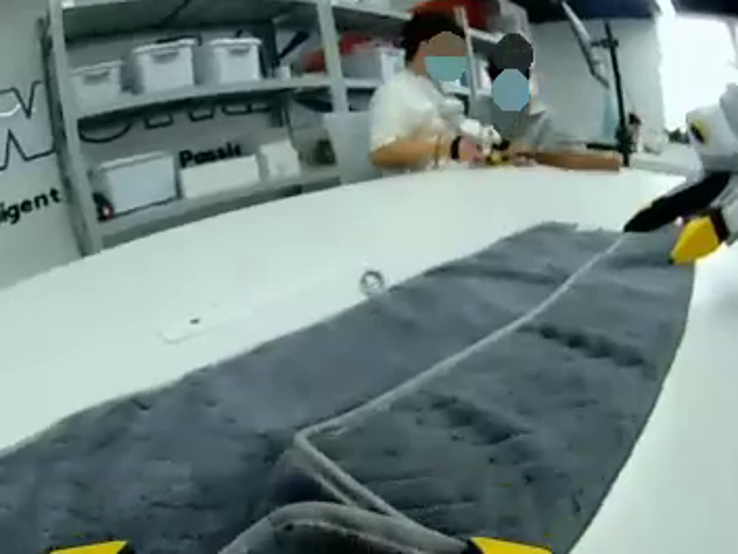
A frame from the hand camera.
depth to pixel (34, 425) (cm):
21.1
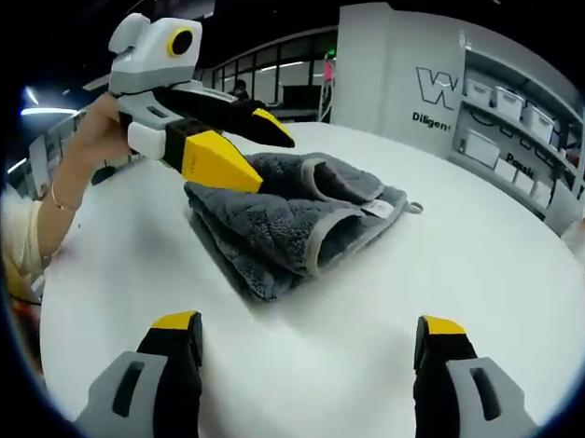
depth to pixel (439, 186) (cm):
35.6
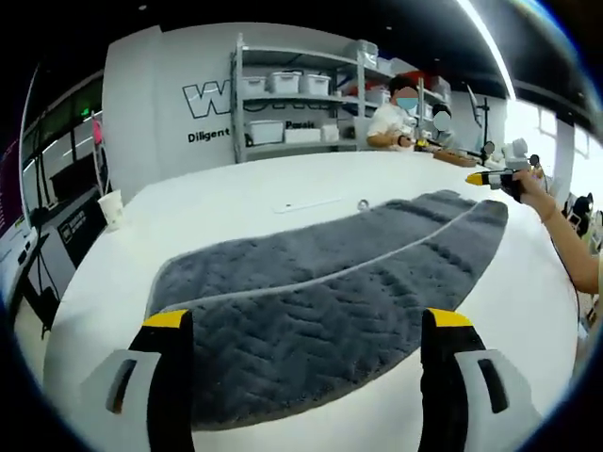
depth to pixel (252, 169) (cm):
73.2
